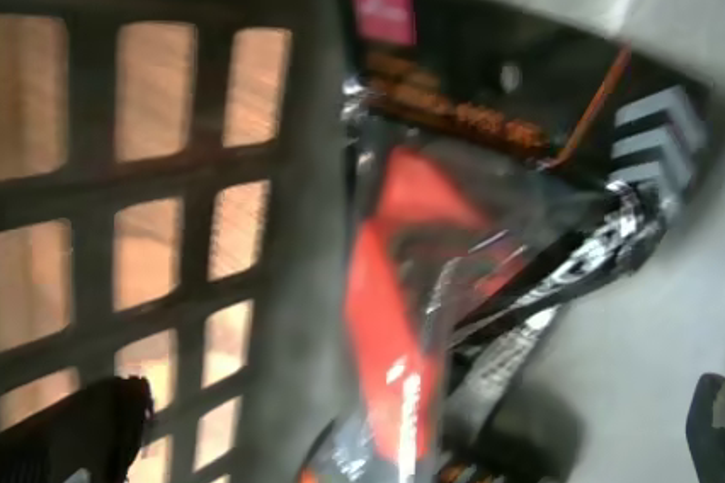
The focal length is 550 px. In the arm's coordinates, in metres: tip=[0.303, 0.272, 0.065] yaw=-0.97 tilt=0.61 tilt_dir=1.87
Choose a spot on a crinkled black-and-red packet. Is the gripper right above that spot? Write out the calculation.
Crinkled black-and-red packet: pixel (448, 244)
Where the gripper would land: (478, 342)
Gap right in the image ≈ -0.008 m
Gap up in the image ≈ 0.020 m
Image right, in the arm's axes = (cos(yaw), sin(yaw)) = (cos(-0.97), sin(-0.97)) = (0.565, -0.825)
Image up, in the arm's axes = (-sin(yaw), cos(yaw)) = (0.825, 0.565)
Move = gap right × image right + gap up × image up = -0.008 × (0.565, -0.825) + 0.020 × (0.825, 0.565) = (0.012, 0.018) m
Goal = tip + move = (0.303, 0.272) + (0.012, 0.018) = (0.315, 0.290) m
Length of the move = √(0.012² + 0.018²) = 0.022 m
Lined up (within 0.02 m)? 0.022 ≥ 0.02, so no
